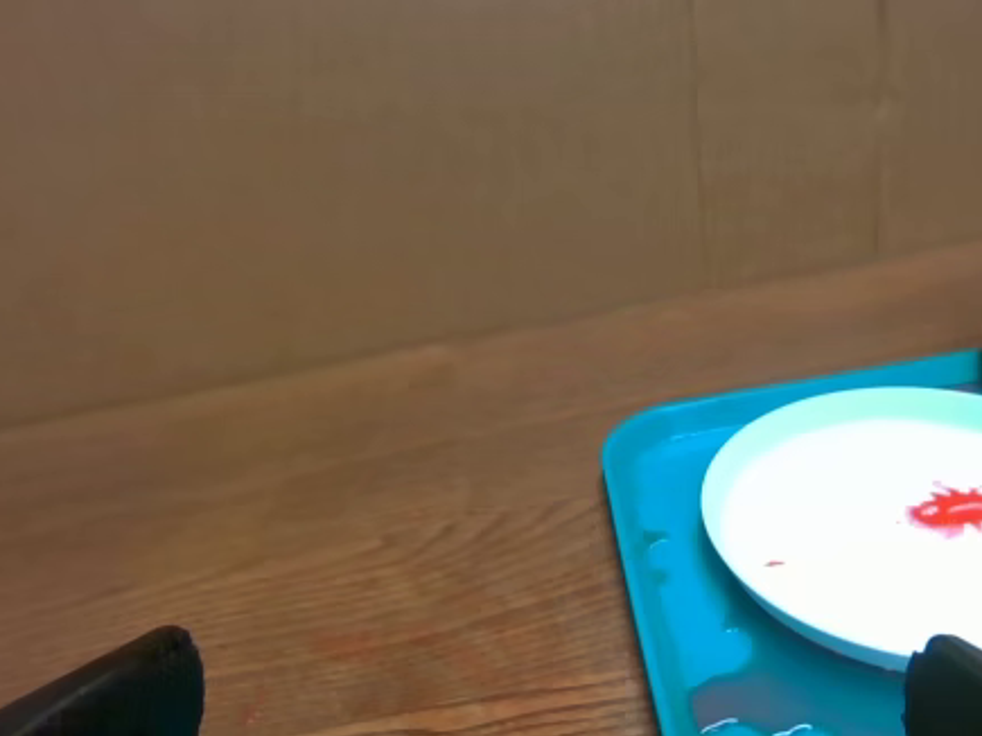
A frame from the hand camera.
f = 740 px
- how far left or right do the fingers have to go to be in line with the plate at (922, 511)
- 16.9 centimetres right.
- By how much should the gripper move forward to bring its tips level with the plate at (922, 511)?
- 21.3 centimetres.
